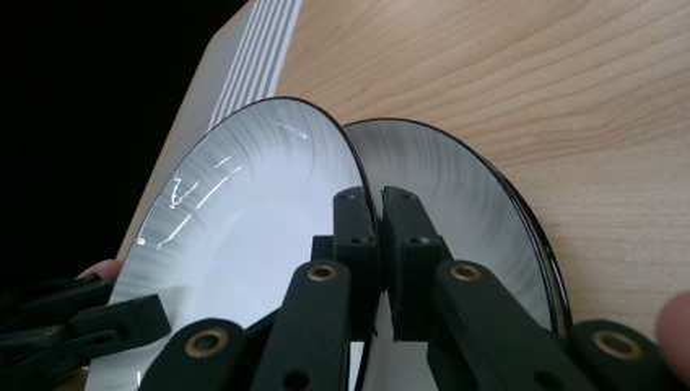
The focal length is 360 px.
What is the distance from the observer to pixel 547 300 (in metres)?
0.081

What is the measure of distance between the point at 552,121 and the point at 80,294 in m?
0.263

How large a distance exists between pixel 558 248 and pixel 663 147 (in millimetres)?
45

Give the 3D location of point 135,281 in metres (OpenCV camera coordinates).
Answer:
(-0.116, 0.048, 0.196)

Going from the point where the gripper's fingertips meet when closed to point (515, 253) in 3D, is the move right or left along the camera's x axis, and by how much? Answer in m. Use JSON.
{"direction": "right", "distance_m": 0.035}

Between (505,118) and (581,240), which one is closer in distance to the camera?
(581,240)

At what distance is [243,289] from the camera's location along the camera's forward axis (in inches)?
6.37

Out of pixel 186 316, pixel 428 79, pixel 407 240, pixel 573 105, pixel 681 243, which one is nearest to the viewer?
pixel 407 240

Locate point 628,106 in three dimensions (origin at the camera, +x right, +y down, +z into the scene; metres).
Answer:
(0.101, -0.031, 0.124)

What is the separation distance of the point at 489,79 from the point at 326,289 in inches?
5.98

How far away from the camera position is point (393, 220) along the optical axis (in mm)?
83

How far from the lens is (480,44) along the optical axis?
0.186 m

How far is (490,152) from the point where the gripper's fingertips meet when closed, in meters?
0.075

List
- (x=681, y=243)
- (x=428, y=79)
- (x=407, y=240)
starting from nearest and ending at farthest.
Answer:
(x=407, y=240)
(x=681, y=243)
(x=428, y=79)

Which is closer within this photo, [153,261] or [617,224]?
[617,224]

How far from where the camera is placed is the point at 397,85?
22.1 cm

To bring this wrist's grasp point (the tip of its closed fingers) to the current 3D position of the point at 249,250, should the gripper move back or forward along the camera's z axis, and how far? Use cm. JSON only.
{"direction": "forward", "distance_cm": 5.4}

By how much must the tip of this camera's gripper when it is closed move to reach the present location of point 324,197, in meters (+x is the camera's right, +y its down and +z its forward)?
(-0.016, -0.005, 0.020)

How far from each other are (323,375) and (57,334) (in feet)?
0.595

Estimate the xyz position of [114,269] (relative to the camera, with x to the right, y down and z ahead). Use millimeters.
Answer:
(-154, 50, 236)

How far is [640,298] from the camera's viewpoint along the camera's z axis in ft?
0.334

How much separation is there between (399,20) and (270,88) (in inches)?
6.36

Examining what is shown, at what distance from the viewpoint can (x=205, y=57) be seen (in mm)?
650

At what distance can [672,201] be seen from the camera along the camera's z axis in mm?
106

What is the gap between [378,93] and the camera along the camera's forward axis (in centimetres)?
23.1

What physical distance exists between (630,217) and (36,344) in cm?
24.2

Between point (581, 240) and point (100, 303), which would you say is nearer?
point (581, 240)
